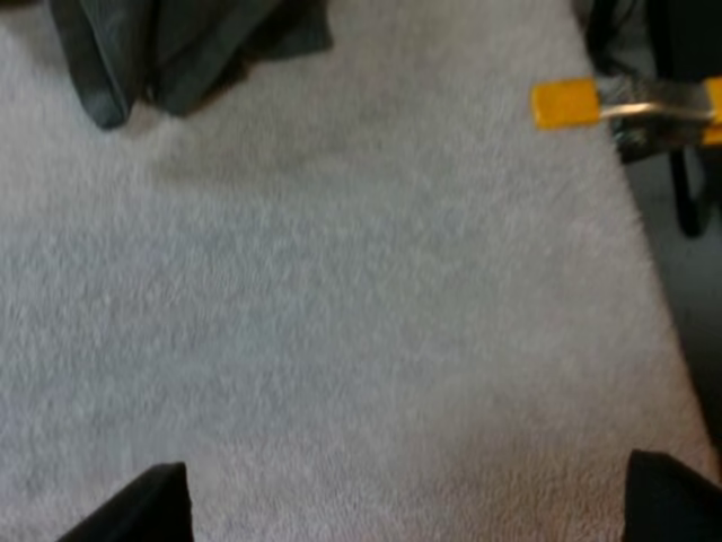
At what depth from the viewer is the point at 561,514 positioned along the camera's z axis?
29.7 cm

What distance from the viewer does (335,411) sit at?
0.301 meters

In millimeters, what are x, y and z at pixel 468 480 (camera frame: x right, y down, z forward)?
(43, 86, 297)

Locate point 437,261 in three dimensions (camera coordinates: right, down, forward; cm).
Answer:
(3.2, -0.9, 32.1)

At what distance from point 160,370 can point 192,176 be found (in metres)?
0.095

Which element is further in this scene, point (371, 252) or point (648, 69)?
point (648, 69)

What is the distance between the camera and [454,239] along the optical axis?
32.4 cm

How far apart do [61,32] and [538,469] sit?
0.293 meters

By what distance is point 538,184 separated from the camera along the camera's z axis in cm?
33.2

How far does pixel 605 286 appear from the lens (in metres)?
0.323

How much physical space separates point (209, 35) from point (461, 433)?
0.707 ft

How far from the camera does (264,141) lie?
0.339 meters

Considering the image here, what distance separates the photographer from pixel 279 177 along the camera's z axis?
334 millimetres

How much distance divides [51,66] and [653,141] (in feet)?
1.032

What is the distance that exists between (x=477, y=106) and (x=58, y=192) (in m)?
0.209

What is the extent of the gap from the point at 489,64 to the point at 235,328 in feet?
0.599

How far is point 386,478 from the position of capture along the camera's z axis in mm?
295

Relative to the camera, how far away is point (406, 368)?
0.307 meters

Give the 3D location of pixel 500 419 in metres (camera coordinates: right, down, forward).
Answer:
(0.058, 0.061, 0.304)

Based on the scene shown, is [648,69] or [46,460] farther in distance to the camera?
[648,69]
